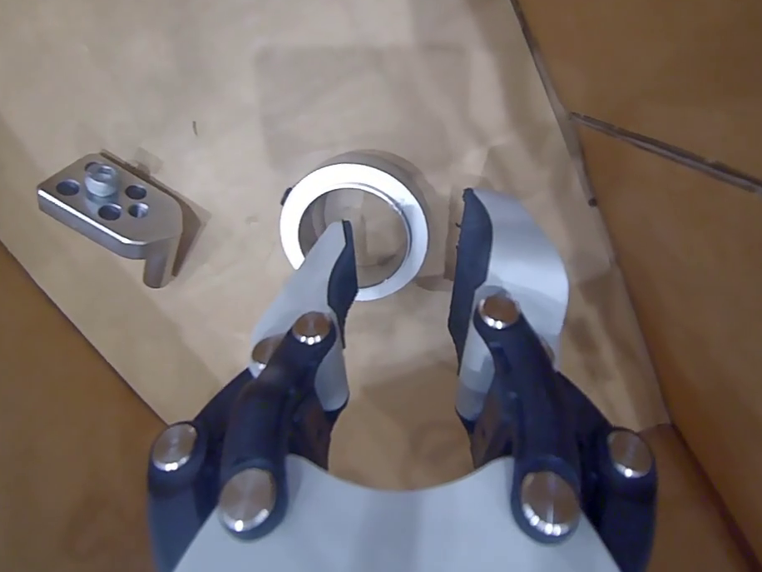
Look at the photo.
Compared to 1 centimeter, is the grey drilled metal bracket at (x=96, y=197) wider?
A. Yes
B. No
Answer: A.
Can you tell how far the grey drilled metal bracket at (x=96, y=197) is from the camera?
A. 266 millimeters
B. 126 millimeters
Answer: B.
